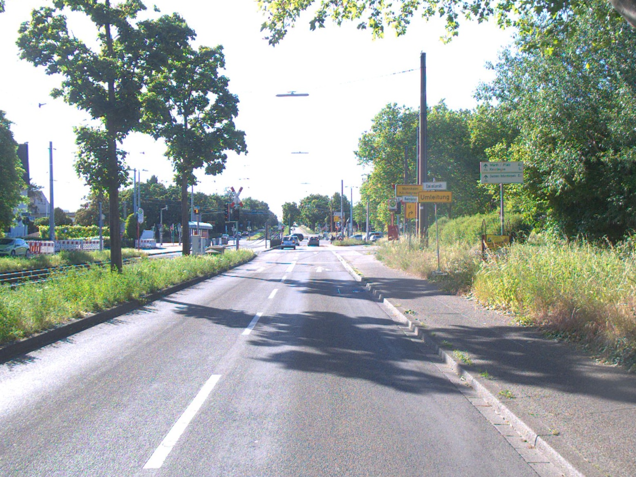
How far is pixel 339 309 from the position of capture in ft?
46.0

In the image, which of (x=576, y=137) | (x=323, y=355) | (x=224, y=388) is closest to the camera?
(x=224, y=388)

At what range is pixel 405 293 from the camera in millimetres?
16557

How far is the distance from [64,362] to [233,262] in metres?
24.4

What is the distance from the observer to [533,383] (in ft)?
21.5

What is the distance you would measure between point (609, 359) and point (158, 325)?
7.33m

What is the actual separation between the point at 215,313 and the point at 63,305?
2.83 meters

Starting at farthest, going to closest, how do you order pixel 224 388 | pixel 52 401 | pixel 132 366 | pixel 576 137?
pixel 576 137, pixel 132 366, pixel 224 388, pixel 52 401

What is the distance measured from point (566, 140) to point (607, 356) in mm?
17781

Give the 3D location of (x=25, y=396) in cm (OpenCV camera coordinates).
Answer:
(-283, 146, 644)

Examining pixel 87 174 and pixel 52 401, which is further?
pixel 87 174

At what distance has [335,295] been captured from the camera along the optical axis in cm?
1743

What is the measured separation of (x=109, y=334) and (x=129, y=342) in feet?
3.25

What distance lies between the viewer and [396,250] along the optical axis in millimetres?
29868

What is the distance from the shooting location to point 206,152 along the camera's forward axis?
26.1 m

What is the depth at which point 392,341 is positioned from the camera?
9.95 m

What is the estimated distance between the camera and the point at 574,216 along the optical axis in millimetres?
25552

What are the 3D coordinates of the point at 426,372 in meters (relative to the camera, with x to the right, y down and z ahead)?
(1.25, 1.47, 7.57)

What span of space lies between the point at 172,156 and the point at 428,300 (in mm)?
15972

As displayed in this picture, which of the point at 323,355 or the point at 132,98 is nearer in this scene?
the point at 323,355

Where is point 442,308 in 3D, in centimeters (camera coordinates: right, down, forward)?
(252, 135, 1328)

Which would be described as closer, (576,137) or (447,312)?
(447,312)

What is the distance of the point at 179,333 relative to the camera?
10.7 meters
